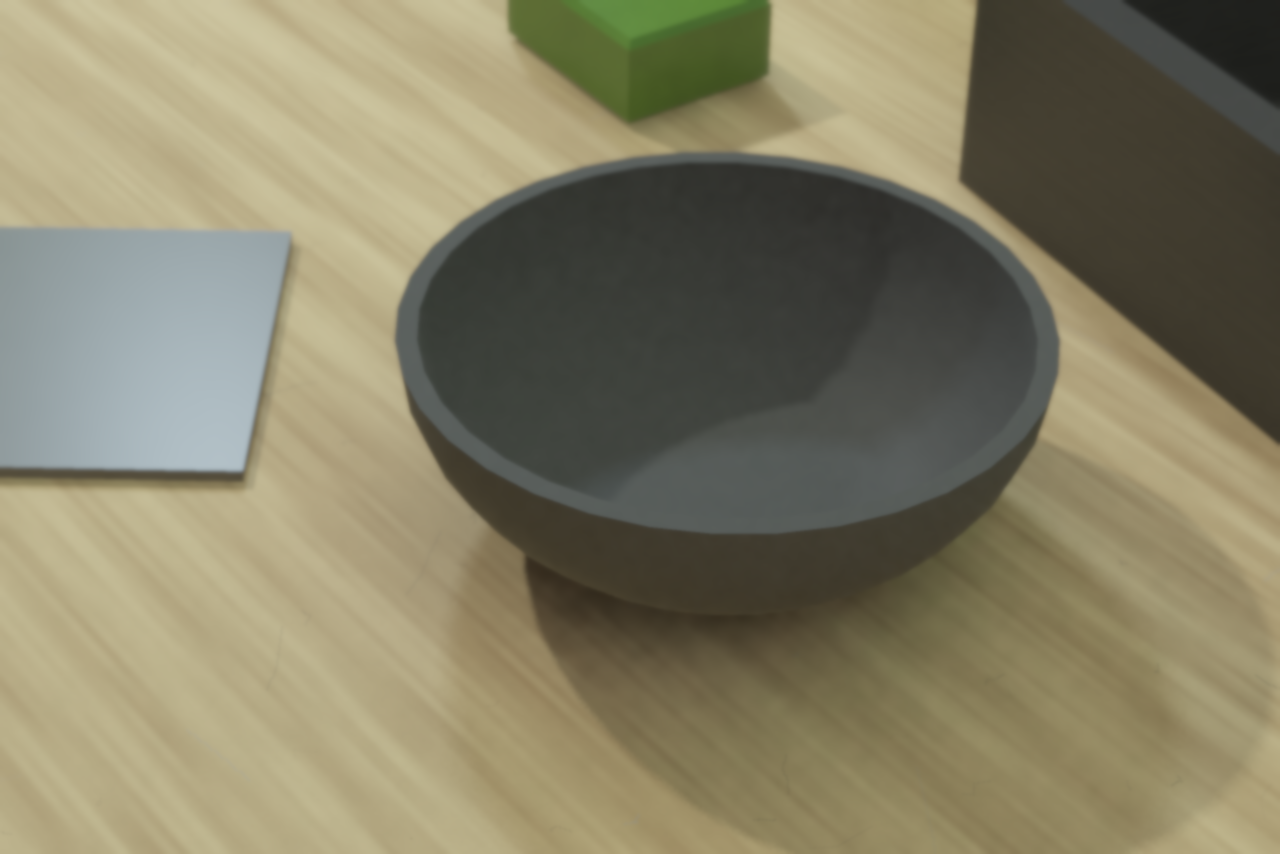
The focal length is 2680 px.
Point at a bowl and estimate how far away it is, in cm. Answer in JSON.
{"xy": [726, 376], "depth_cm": 39.3}
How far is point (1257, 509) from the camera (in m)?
0.38
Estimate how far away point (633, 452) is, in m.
0.38
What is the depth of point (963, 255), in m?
0.38
